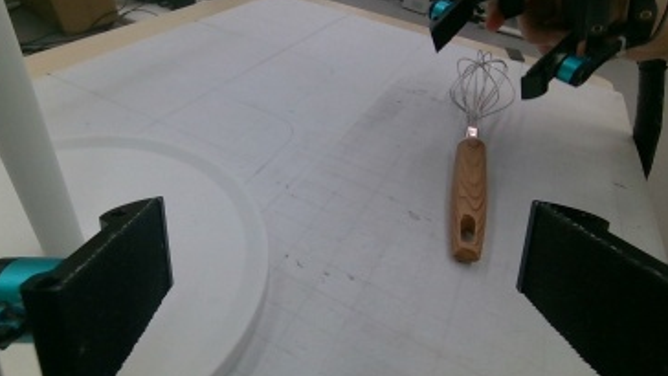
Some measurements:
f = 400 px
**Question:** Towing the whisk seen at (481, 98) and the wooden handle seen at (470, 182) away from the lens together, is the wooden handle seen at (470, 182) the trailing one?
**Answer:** yes

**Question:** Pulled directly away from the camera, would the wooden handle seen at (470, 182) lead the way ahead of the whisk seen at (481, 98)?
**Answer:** no

